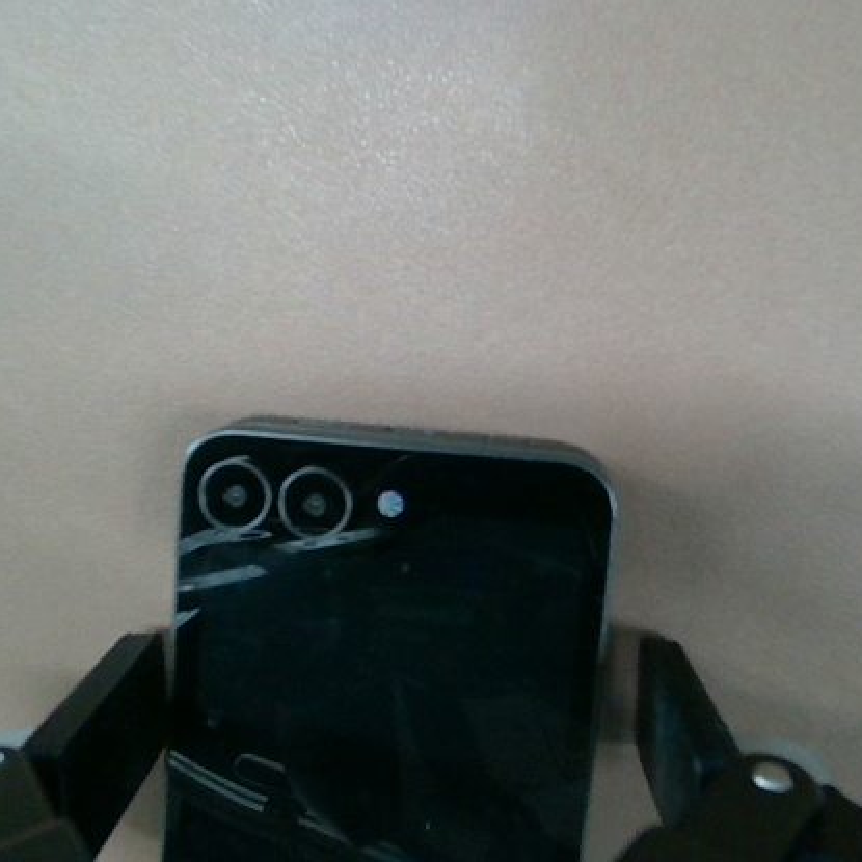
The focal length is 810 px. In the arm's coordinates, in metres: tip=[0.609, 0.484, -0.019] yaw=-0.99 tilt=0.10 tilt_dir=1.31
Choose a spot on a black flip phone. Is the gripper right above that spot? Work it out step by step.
Black flip phone: pixel (391, 655)
Where the gripper would land: (409, 659)
Offset right in the picture ≈ 0.001 m
Offset up in the picture ≈ 0.014 m
Picture right, in the arm's axes = (cos(yaw), sin(yaw)) = (cos(-0.99), sin(-0.99)) = (0.549, -0.836)
Picture up, in the arm's axes = (-sin(yaw), cos(yaw)) = (0.836, 0.549)
Move = offset right × picture right + offset up × picture up = 0.001 × (0.549, -0.836) + 0.014 × (0.836, 0.549) = (0.012, 0.007) m
New position = tip + move = (0.609, 0.484) + (0.012, 0.007) = (0.621, 0.491) m
Distance to move = √(0.012² + 0.007²) = 0.014 m
Lined up (within 0.02 m)? 0.014 < 0.02, so yes
